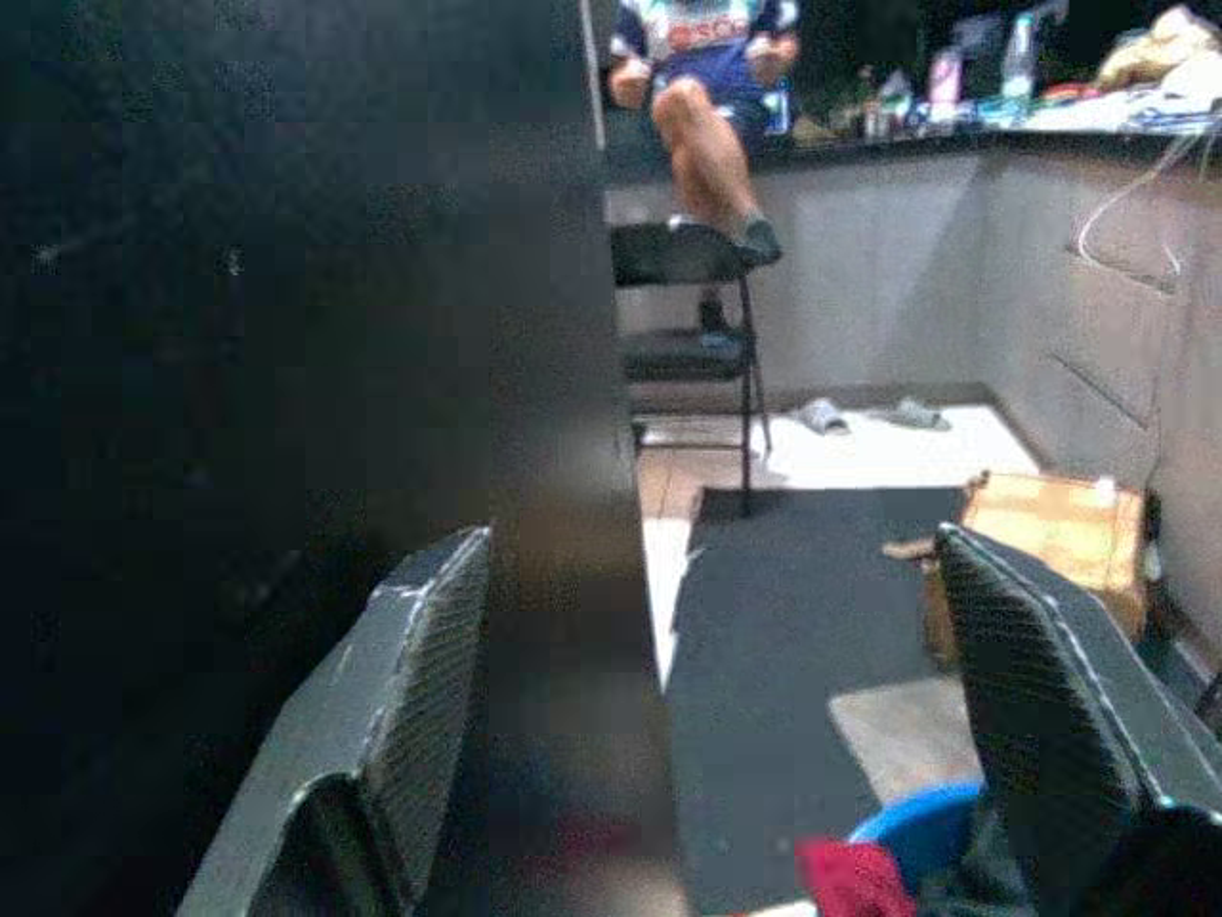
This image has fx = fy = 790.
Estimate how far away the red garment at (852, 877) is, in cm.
51.4
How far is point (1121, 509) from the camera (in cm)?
125.9
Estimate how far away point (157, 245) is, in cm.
8.5
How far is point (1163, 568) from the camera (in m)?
1.28
